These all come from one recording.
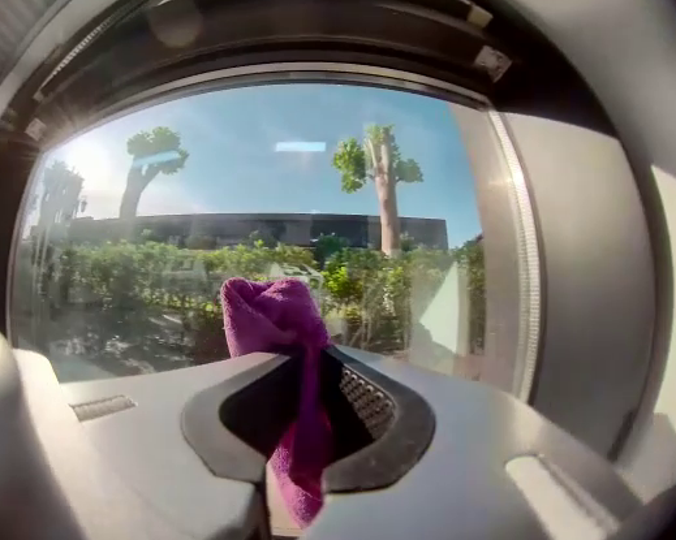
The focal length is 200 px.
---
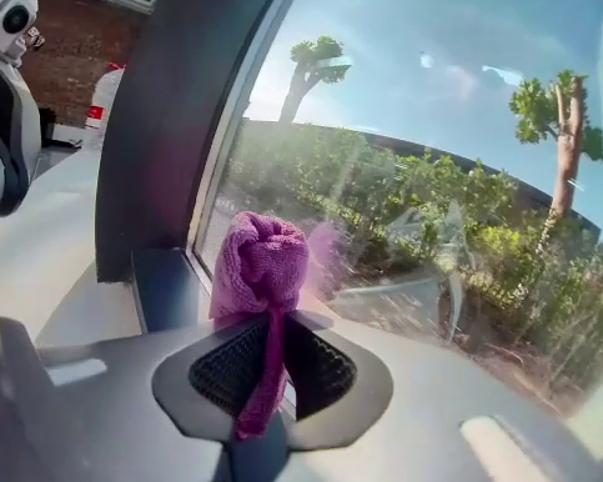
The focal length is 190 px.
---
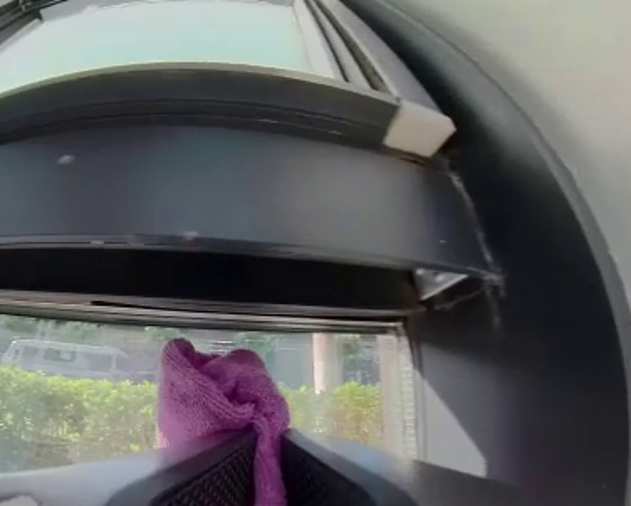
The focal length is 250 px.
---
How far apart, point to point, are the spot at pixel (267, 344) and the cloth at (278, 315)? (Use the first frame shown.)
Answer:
1.7 cm
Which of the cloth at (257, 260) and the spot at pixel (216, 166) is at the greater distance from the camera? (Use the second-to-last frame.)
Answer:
the spot at pixel (216, 166)
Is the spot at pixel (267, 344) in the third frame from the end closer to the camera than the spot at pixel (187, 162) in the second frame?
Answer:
yes
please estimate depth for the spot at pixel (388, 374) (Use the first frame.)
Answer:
8.1 cm
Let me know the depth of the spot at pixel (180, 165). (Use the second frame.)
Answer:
18.6 cm
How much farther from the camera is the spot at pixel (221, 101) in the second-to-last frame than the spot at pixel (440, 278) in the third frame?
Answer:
3.5 cm
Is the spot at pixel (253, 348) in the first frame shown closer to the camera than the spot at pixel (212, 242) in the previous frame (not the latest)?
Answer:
yes
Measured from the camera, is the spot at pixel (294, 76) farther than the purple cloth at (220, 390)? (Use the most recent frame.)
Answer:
yes
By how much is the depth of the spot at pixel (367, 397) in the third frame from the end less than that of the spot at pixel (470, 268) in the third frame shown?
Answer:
3.7 cm
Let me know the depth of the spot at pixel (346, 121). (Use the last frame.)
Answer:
12.8 cm
